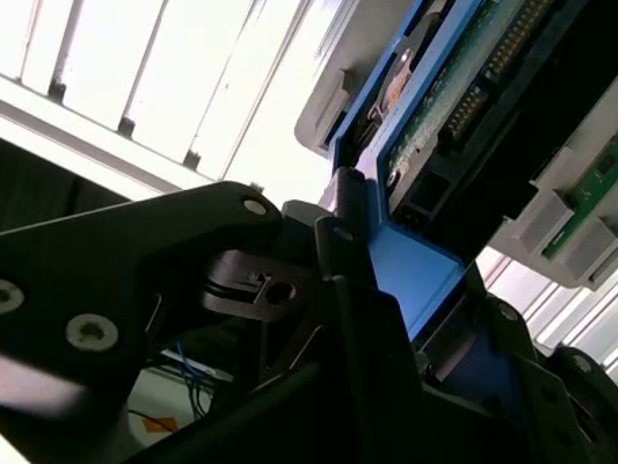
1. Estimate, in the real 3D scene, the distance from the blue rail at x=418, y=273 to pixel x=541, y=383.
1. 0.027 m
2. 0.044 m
2
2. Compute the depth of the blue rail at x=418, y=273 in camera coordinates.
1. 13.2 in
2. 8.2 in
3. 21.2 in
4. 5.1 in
4
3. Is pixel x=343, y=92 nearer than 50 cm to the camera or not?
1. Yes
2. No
1
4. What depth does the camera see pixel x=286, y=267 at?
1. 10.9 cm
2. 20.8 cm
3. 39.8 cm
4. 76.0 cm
1
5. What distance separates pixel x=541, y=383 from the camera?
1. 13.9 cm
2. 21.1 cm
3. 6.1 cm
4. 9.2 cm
4
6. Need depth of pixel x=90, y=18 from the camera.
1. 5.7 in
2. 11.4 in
2
